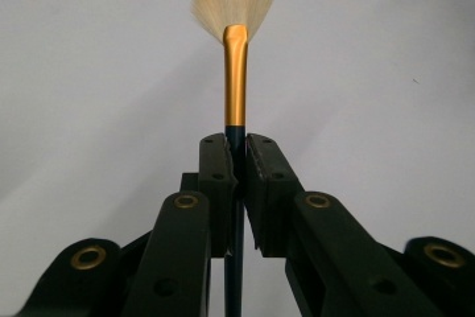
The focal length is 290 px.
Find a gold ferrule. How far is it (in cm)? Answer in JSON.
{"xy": [234, 37], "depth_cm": 8.8}
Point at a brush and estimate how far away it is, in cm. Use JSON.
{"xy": [231, 19], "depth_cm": 8.9}
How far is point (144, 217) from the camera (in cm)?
16.1
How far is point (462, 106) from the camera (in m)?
0.209
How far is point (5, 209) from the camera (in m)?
0.155
